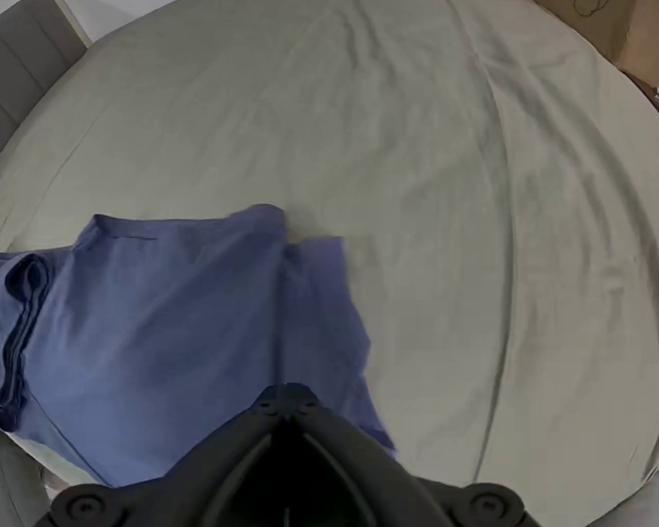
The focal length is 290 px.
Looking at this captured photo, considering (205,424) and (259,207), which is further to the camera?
(259,207)

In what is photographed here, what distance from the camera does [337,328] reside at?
0.510 feet

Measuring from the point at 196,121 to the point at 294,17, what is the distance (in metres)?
0.270

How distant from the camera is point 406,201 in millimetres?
182

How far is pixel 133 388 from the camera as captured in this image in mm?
143

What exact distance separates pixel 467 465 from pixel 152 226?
0.837ft

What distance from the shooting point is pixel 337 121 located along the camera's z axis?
0.720ft

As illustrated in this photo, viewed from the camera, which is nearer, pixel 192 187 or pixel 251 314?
pixel 251 314

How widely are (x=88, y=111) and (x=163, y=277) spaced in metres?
0.394

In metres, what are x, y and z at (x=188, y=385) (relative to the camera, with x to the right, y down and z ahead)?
(-0.079, 0.071, 0.145)

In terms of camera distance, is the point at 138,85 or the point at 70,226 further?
the point at 138,85

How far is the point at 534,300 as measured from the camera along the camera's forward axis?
148 mm

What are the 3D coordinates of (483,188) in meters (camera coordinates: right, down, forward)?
(0.107, -0.050, 0.182)

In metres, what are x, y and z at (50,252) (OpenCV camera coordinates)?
(-0.262, -0.012, 0.190)

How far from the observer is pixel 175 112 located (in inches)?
10.09

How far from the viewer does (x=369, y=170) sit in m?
0.195

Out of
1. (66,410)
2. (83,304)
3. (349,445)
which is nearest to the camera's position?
(349,445)

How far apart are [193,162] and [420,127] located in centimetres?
18.7

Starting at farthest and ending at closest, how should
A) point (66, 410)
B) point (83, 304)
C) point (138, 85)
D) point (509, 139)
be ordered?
point (138, 85) > point (509, 139) > point (83, 304) > point (66, 410)

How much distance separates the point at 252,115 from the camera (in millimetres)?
234

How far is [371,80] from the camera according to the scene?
0.242 meters

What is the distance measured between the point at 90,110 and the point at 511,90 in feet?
1.863

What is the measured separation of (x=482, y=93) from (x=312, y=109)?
0.164 m
